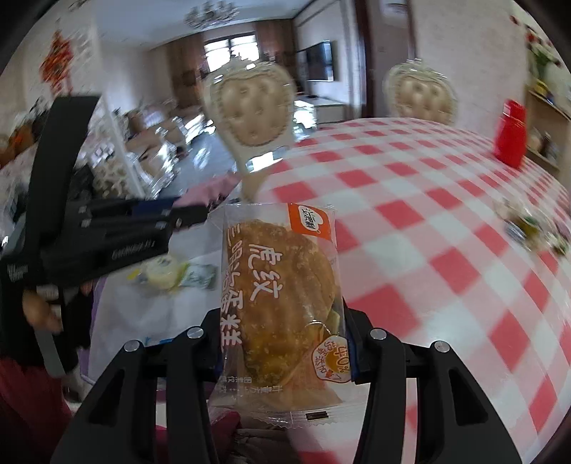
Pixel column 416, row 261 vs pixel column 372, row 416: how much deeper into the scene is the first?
By about 17.3 centimeters.
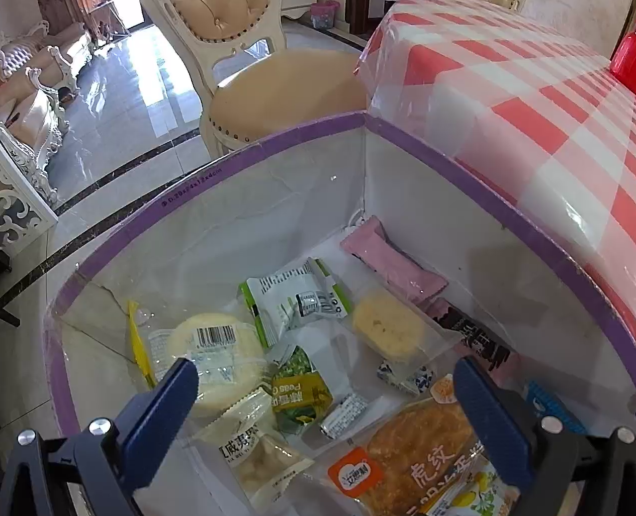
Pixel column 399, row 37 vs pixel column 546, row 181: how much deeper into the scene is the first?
By about 11.9 centimeters.
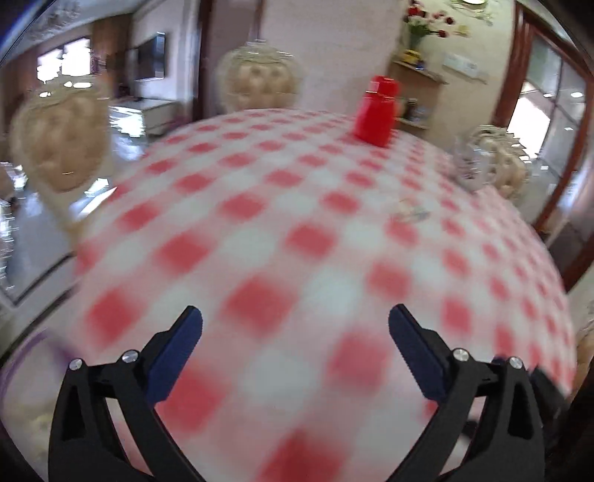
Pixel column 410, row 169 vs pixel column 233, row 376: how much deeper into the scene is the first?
By about 40.6 centimeters.
